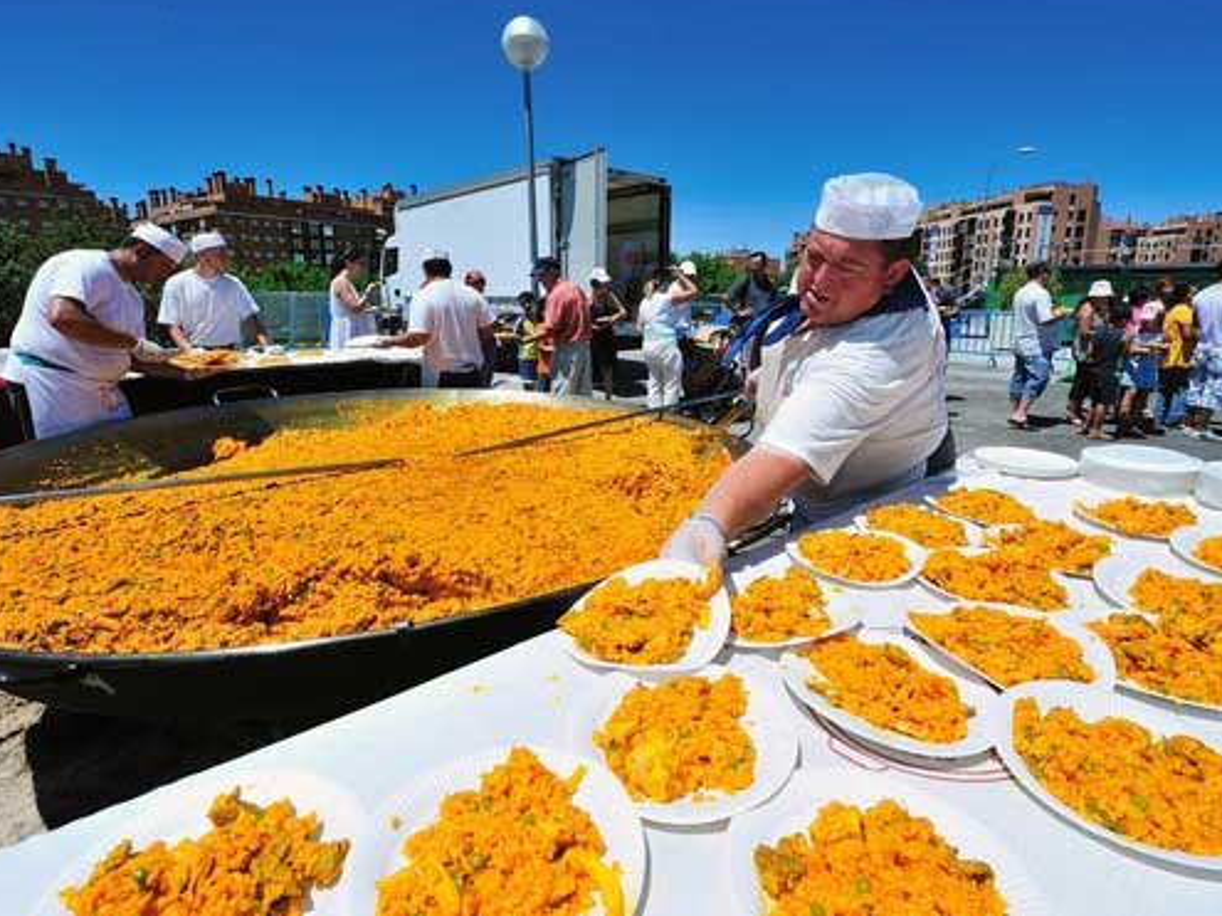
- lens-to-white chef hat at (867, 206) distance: 1.53 m
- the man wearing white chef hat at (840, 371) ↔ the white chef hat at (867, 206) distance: 0.33 m
